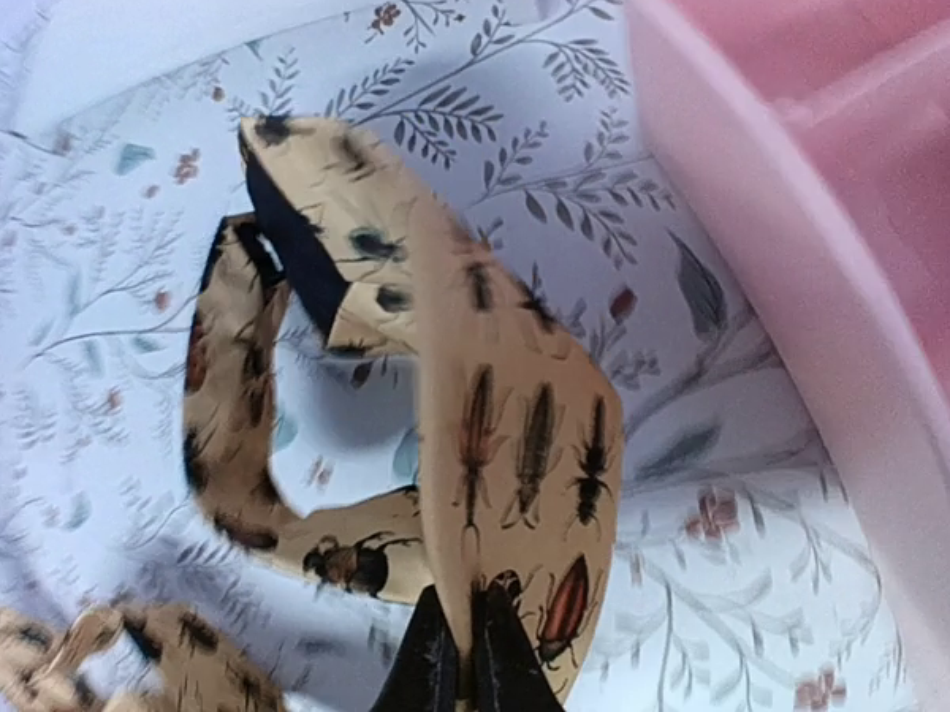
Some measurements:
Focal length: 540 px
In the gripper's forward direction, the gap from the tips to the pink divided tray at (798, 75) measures 99mm.
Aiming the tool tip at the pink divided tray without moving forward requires 111mm to the right and 103mm up.
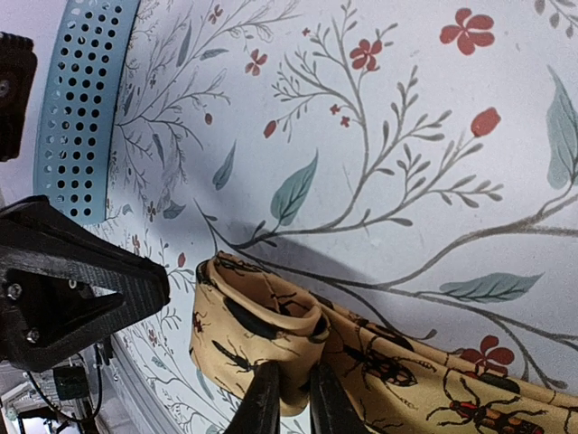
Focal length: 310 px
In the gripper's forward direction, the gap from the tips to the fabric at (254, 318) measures 7mm.
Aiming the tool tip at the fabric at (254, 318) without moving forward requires 13mm to the left and 19mm up.
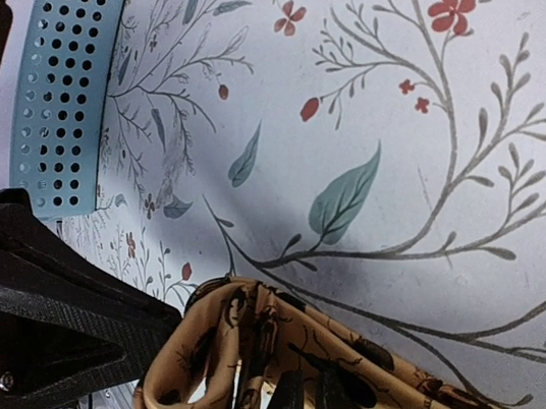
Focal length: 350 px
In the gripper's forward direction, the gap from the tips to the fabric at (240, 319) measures 9mm.
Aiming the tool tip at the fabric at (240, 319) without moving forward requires 20mm to the left and 17mm up.
